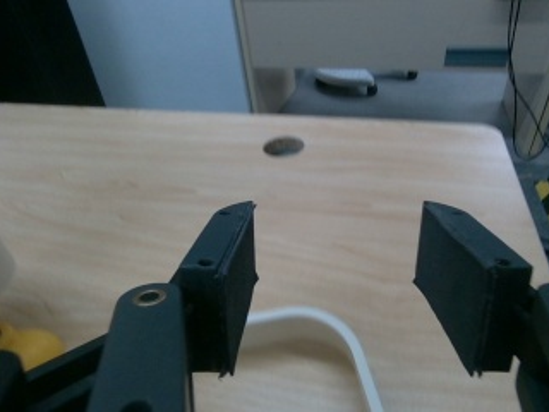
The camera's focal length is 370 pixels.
**camera to the surface at (410, 112) distance pls
Reply in plain English.**
It's roughly 173.0cm from the lens.

**Tell me the distance from the viewpoint to the surface at (359, 203). Reply in plain English.**
It's roughly 34.1cm from the lens.

**How far does the surface at (409, 115) lie from the point of view of this shot? Reply in plain English.**
About 170.2cm from the camera.

**which is nearer, the surface at (530, 328) or the surface at (294, 273)
Reply in plain English.**
The surface at (530, 328) is the nearer one.

